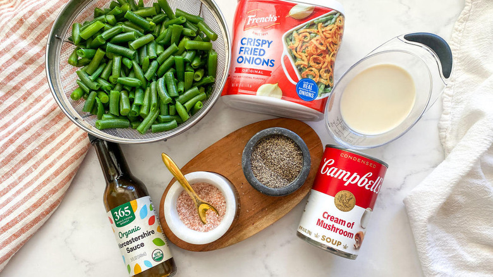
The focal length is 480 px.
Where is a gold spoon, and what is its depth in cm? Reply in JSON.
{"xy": [188, 188], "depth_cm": 47.7}
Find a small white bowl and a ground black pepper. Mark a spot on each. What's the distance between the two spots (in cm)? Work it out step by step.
Small white bowl: at (181, 226), depth ≈ 48.2 cm
Ground black pepper: at (276, 161), depth ≈ 48.2 cm
Difference in the image plane ≈ 11.6 cm
Depth difference = 48.2 - 48.2 = 0.0 cm
Total distance = √(difference in the image plane² + depth difference²) = √(11.6² + 0.0²) = 11.6 cm
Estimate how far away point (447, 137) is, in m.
0.520
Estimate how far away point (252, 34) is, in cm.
47.0
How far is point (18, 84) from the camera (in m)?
0.521
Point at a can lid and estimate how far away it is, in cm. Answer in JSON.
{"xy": [359, 153], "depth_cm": 45.4}
